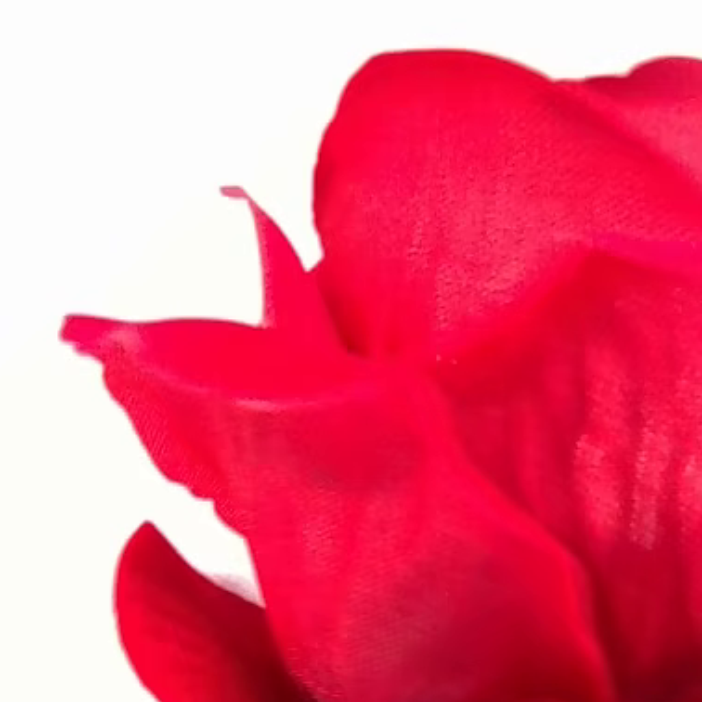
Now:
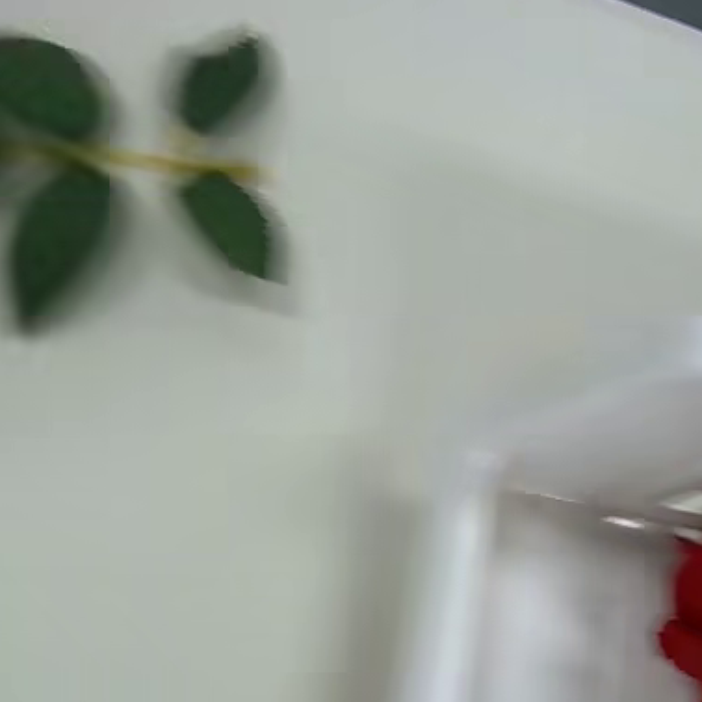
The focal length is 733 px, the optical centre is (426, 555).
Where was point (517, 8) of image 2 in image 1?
out of view
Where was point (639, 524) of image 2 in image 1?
out of view
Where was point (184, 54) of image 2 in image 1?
out of view
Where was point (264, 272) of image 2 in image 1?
out of view
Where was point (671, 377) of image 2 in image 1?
out of view
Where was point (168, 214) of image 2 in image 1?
out of view
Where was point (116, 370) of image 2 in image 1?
out of view
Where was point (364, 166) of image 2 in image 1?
out of view
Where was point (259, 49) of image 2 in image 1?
out of view
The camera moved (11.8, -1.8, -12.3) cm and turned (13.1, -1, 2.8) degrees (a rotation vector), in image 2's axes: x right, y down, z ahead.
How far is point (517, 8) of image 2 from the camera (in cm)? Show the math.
In image 1: out of view, so can't triangulate
Depth ≈ 27.8 cm
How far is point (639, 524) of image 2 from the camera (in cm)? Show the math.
In image 1: out of view, so can't triangulate
Depth ≈ 27.1 cm
